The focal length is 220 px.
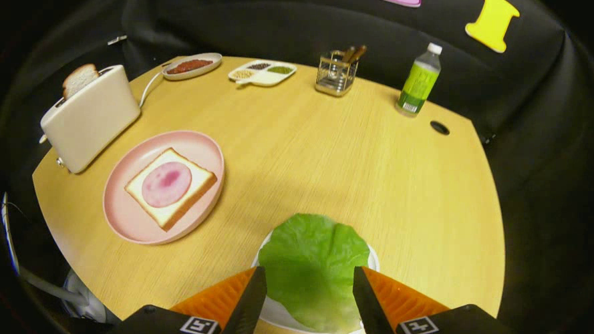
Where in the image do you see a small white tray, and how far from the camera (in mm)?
(282, 316), 161 mm

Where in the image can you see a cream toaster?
(91,118)

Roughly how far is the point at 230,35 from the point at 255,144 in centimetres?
62.2

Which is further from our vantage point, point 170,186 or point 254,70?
point 254,70

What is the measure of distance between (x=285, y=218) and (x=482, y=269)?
318 millimetres

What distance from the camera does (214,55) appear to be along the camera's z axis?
655mm

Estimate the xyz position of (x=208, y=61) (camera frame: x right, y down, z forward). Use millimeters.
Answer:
(-317, -428, 639)

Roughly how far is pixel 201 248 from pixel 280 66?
1.873 feet

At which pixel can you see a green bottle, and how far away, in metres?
(418, 83), 0.398 metres

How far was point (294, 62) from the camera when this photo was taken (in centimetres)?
68.3

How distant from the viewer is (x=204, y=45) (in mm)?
708

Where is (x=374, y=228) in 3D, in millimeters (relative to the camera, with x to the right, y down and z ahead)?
(101, 91, 264)

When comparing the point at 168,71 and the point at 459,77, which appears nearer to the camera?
the point at 459,77

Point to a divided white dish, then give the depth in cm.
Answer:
(262,73), 54.1 cm

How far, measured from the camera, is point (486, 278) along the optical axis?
0.629ft

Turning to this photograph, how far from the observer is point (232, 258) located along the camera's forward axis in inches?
9.12

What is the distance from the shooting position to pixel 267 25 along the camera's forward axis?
0.58 meters

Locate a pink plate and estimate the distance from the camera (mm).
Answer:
(129, 218), 228 mm

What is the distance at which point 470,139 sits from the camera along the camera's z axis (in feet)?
1.40

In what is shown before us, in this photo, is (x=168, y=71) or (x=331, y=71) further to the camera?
(x=168, y=71)

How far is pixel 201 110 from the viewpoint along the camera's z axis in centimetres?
44.2

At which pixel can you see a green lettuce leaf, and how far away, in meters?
[310, 268], 0.188 meters

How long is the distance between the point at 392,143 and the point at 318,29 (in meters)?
0.49
